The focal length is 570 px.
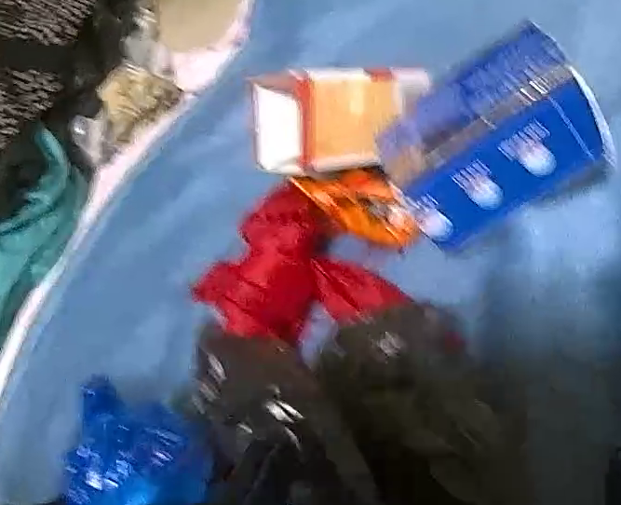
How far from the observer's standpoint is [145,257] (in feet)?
1.40

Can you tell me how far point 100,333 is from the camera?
15.86 inches

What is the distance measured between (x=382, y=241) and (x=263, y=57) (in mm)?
414

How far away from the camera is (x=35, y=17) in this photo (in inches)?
32.79

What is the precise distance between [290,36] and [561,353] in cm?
51.8

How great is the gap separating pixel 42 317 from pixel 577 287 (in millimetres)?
484

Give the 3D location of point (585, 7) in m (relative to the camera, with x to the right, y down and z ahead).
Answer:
(0.160, -0.155, 0.300)

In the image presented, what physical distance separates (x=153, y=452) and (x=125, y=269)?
27.1cm

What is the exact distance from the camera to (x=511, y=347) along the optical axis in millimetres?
183

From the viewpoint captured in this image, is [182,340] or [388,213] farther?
[182,340]

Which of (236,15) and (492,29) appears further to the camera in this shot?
(236,15)

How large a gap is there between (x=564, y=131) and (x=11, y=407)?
48.0cm

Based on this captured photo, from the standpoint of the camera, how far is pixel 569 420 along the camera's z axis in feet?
0.50

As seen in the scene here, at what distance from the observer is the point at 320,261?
0.881ft

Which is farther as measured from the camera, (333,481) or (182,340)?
(182,340)

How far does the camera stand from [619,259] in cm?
17.4

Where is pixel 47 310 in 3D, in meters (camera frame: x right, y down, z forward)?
(-0.256, 0.050, 0.509)

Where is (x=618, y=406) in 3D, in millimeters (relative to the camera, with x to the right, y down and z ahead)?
(88, 45, 145)

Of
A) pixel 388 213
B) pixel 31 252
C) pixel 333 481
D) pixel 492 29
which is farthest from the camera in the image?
pixel 31 252

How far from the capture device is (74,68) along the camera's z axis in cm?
80.6

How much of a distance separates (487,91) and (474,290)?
0.08 metres

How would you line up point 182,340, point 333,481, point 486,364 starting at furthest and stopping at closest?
point 182,340, point 486,364, point 333,481

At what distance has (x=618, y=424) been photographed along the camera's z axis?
141 mm
